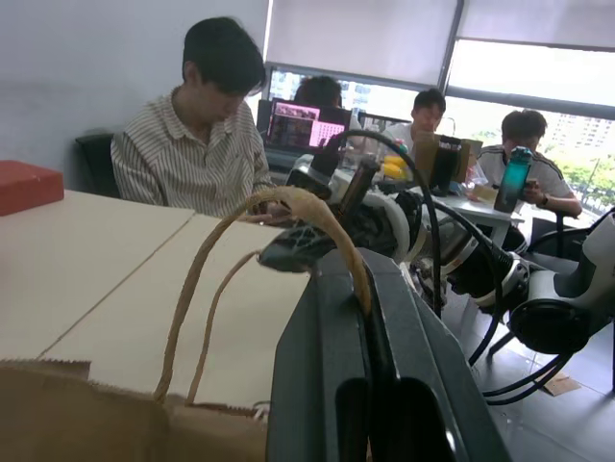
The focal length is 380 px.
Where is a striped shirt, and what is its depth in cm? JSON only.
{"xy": [163, 166], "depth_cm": 97.9}
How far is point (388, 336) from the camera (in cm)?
6.1
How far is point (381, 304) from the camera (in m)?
0.067
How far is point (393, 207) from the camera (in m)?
0.301
